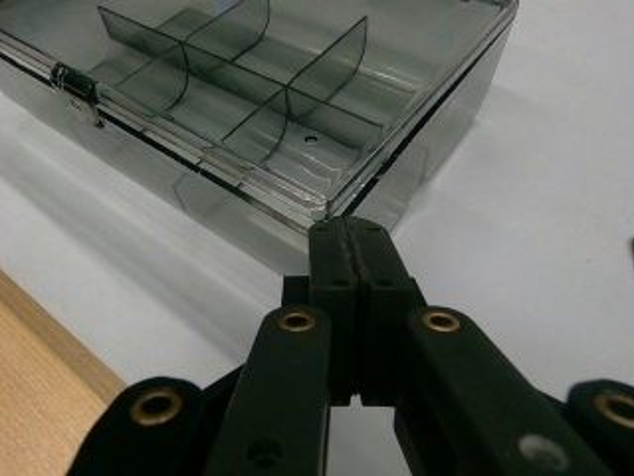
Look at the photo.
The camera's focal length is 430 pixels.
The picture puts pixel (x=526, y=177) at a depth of 172 mm.
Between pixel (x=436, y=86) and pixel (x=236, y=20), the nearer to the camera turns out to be pixel (x=436, y=86).
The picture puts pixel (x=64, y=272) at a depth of 153 mm.
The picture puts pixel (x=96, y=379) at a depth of 144 mm.
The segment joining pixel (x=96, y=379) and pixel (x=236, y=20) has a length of 175 mm.
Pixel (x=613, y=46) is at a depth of 218 mm.
